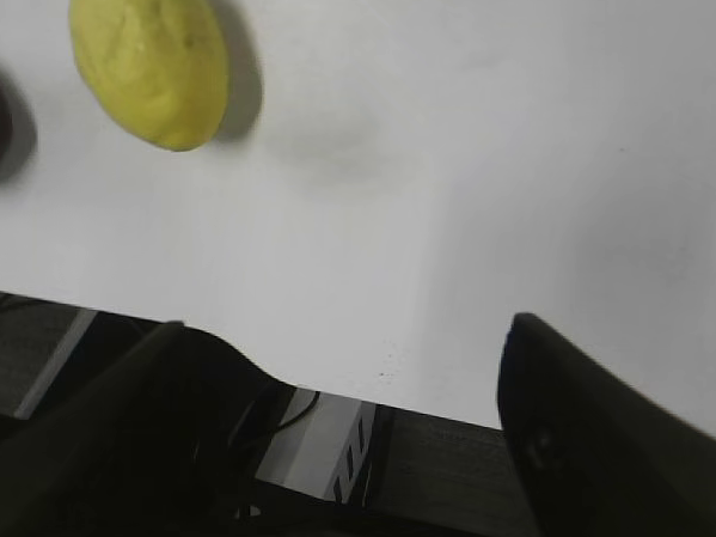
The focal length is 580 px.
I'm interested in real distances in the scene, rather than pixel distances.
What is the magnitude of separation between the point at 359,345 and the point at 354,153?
10.9 cm

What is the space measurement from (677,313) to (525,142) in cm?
11.3

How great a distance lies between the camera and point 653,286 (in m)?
0.289

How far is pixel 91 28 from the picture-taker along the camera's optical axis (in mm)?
234

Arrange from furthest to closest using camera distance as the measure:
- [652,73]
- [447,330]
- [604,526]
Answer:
[447,330]
[652,73]
[604,526]

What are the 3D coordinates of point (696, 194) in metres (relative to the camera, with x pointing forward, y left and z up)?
(0.269, -0.154, 0.034)

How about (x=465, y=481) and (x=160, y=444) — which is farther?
(x=465, y=481)

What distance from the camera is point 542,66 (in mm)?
262

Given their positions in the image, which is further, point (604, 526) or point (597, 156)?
point (597, 156)

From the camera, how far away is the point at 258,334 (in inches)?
13.48

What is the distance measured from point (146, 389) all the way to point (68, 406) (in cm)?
1.2

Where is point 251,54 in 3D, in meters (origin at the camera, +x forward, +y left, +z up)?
(0.285, 0.052, 0.105)

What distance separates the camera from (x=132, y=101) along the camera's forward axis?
243 millimetres

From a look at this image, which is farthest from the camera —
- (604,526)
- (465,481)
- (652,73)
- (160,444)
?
(465,481)

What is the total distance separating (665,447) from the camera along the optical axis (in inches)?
3.00

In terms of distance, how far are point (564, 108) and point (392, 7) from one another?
0.299 feet

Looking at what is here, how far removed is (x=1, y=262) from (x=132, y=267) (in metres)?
0.088

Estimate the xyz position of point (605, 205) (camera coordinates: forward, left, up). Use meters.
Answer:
(0.279, -0.117, 0.030)

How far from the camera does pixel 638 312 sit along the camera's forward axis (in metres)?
0.295

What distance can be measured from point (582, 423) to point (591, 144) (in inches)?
8.36

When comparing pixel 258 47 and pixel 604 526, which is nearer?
pixel 604 526

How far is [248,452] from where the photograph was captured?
2.128 feet

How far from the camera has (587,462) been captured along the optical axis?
0.087 metres
